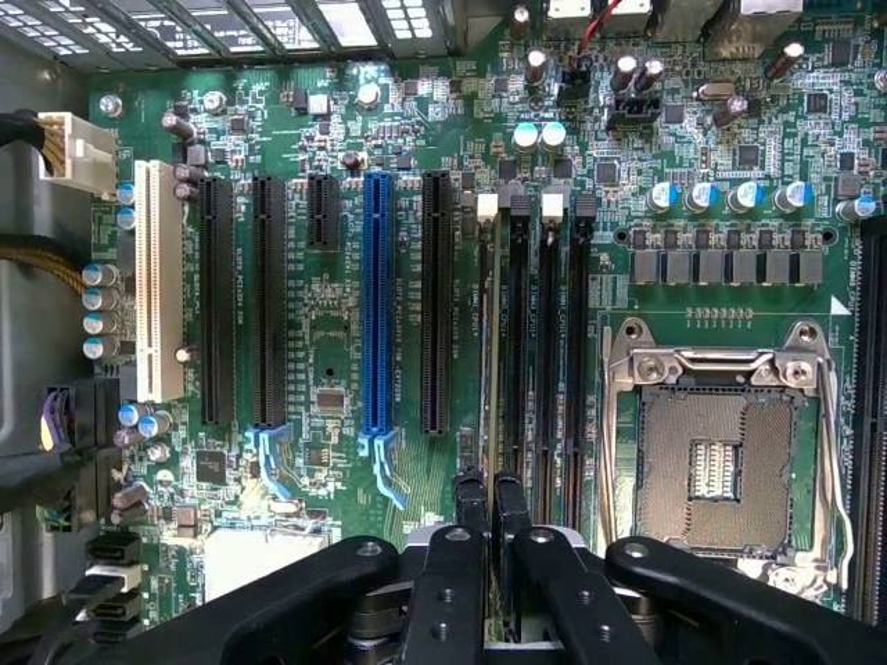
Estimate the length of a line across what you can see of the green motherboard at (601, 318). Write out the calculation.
Physical size ≈ 23.5 cm
Opposite edges: (183, 332), (853, 311)
Apparent size = √((853 - 183)² + (332 - 311)²) = 670 px
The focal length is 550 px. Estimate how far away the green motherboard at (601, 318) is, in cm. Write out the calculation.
Depth = focal length × physical size / apparent size = 550 × 23.5 / 670 = 19.3 cm
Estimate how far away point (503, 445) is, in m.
0.192
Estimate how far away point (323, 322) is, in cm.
20.0
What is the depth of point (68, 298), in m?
0.204
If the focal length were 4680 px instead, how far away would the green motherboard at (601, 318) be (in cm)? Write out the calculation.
Depth = focal length × physical size / apparent size = 4680 × 23.5 / 670 = 164.1 cm
